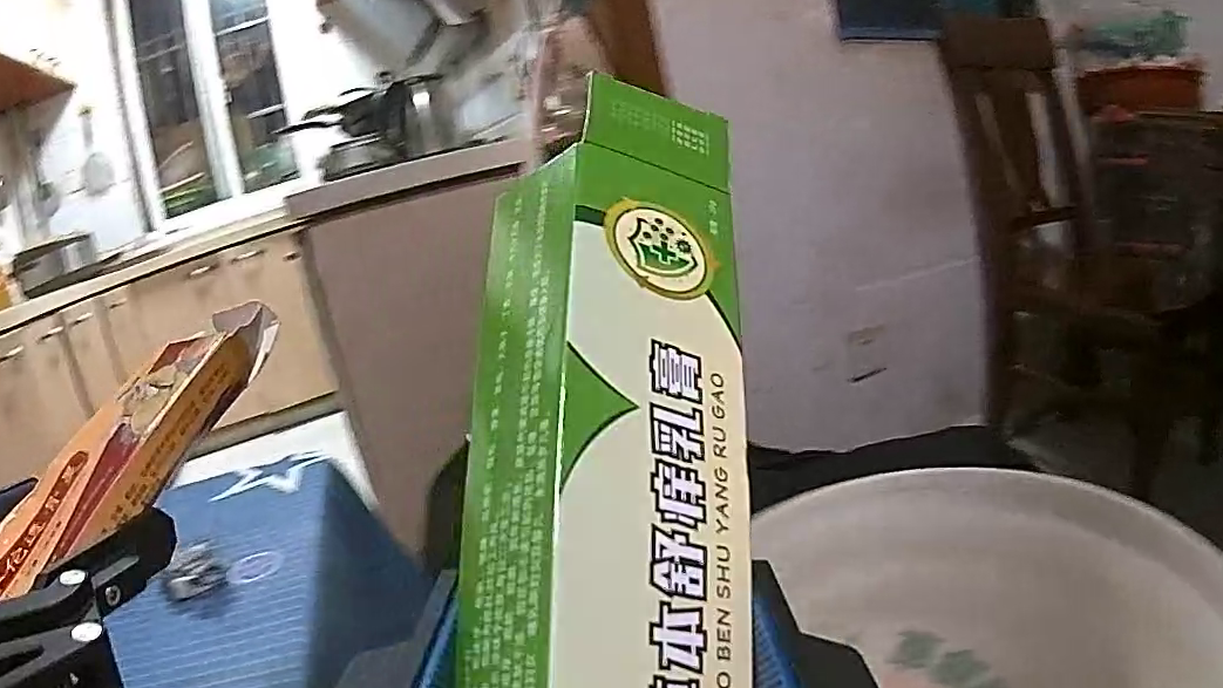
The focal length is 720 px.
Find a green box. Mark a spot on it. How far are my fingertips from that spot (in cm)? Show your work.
Where the fingertips would meet: at (614, 614), depth ≈ 12.9 cm
Green box: at (604, 595), depth ≈ 10.4 cm
Forward = object depth - fingertip depth = 10.4 - 12.9 = -2.5 cm
Right of the fingertips ≈ -0.2 cm
Down from the fingertips ≈ -1.0 cm
Distance = sqrt(forward^2 + right^2 + down^2) = sqrt((-2.5)^2 + (-0.2)^2 + (-1.0)^2) = 2.7 cm
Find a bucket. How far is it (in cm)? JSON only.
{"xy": [1054, 617], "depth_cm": 29.6}
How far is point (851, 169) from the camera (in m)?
1.155
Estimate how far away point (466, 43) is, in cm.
180.6
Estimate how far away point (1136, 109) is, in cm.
114.9
